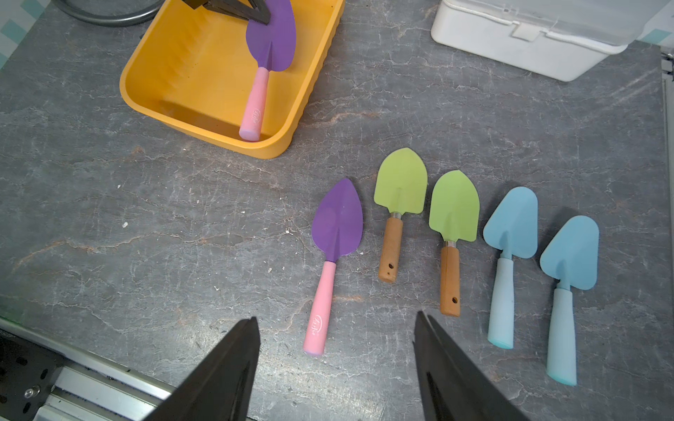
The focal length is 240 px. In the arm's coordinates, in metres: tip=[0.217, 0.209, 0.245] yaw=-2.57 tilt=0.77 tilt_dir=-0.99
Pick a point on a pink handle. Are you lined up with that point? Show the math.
Pink handle: pixel (317, 329)
Where the gripper would land if it went straight down: (333, 300)
Gap right in the picture ≈ -0.019 m
Gap up in the picture ≈ -0.028 m
Picture right, in the arm's axes = (cos(yaw), sin(yaw)) = (cos(-2.57), sin(-2.57)) = (-0.841, -0.541)
Picture up, in the arm's axes = (-sin(yaw), cos(yaw)) = (0.541, -0.841)
Move = gap right * picture right + gap up * picture up = -0.019 * (-0.841, -0.541) + (-0.028) * (0.541, -0.841) = (0.001, 0.034) m
Target = tip + move = (0.217, 0.209) + (0.001, 0.034) = (0.218, 0.243) m
Distance to move = sqrt(0.001^2 + 0.034^2) = 0.034 m
Lined up (within 0.02 m)? 0.034 >= 0.02, so no
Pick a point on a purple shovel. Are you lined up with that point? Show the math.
Purple shovel: pixel (338, 220)
Where the gripper would land if it went straight down: (333, 300)
Gap right in the picture ≈ 0.005 m
Gap up in the picture ≈ 0.102 m
Picture right, in the arm's axes = (cos(yaw), sin(yaw)) = (cos(-2.57), sin(-2.57)) = (-0.841, -0.541)
Picture up, in the arm's axes = (-sin(yaw), cos(yaw)) = (0.541, -0.841)
Move = gap right * picture right + gap up * picture up = 0.005 * (-0.841, -0.541) + 0.102 * (0.541, -0.841) = (0.051, -0.088) m
Target = tip + move = (0.217, 0.209) + (0.051, -0.088) = (0.268, 0.121) m
Distance to move = sqrt(0.051^2 + (-0.088)^2) = 0.102 m
Lined up (within 0.02 m)? 0.102 >= 0.02, so no
